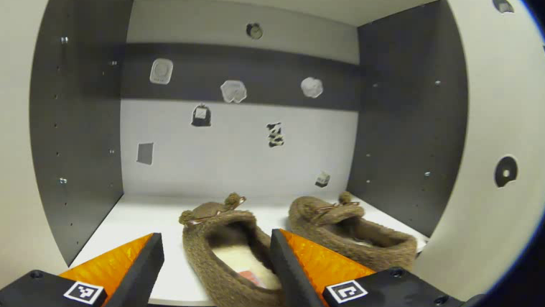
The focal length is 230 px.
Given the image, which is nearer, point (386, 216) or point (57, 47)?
point (57, 47)

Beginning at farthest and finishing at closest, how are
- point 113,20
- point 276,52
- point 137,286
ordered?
1. point 276,52
2. point 113,20
3. point 137,286

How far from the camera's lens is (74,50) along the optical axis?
0.484 ft

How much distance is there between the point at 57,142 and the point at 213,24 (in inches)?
13.21

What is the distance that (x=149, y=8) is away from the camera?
29.2 cm

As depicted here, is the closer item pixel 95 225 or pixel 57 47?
pixel 57 47

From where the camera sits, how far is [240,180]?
1.468 feet

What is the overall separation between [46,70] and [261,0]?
390mm

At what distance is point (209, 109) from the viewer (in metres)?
0.388

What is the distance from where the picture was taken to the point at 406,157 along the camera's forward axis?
375mm

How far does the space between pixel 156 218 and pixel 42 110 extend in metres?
0.255

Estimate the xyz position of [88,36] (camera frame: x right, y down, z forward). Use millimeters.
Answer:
(-206, -154, 169)

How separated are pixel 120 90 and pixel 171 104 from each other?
0.329 ft

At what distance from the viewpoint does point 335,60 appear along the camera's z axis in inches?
17.03

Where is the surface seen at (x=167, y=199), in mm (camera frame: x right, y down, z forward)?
(-194, 105, 398)

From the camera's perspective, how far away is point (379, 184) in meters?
0.440

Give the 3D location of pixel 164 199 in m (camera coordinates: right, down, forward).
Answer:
(-0.199, 0.105, 0.396)

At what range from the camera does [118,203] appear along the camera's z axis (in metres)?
0.331

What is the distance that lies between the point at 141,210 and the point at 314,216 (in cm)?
27.5

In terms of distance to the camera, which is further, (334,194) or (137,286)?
(334,194)

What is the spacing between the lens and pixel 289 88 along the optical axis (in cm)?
42.0

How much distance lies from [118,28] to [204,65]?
6.63 inches

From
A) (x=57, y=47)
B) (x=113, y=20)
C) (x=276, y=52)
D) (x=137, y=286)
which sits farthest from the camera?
(x=276, y=52)
